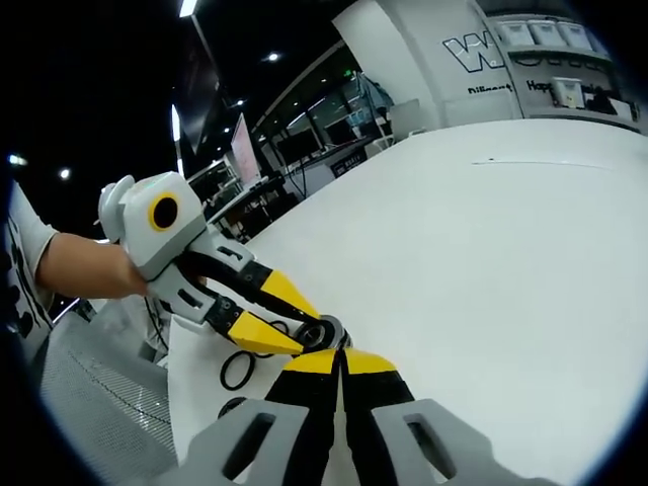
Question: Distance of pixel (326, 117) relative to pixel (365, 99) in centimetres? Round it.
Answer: 187 centimetres

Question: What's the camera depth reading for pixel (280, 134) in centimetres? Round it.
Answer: Roughly 437 centimetres from the viewpoint.

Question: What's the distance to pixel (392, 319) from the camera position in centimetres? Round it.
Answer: The depth is 14 centimetres.

